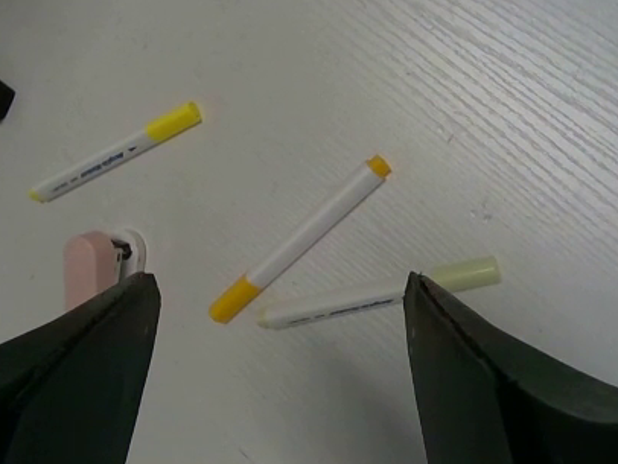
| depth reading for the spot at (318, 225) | 30.4 cm |
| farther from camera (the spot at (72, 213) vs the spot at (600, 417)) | the spot at (72, 213) |
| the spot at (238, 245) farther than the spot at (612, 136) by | 6.2 cm |
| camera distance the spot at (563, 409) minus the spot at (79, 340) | -3.0 cm |
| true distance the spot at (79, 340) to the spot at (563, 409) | 7.5 cm |
